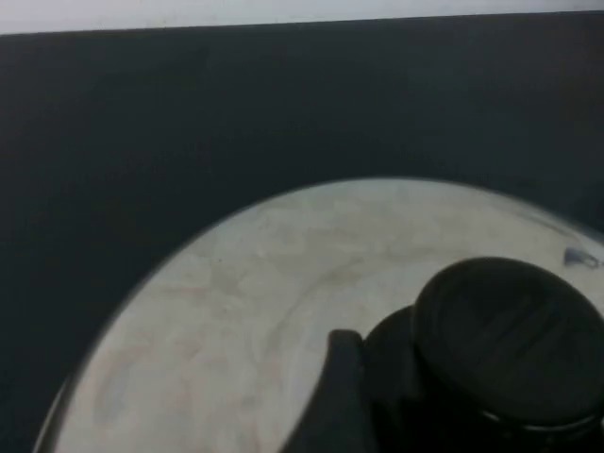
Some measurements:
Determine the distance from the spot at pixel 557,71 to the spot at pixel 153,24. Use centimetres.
25.3 centimetres.
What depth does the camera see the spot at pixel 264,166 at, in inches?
10.9 inches.
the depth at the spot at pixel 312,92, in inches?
12.8 inches.
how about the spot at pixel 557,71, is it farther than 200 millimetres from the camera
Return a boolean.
True
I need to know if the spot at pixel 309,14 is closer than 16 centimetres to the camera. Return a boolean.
False
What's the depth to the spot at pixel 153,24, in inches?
14.4 inches.
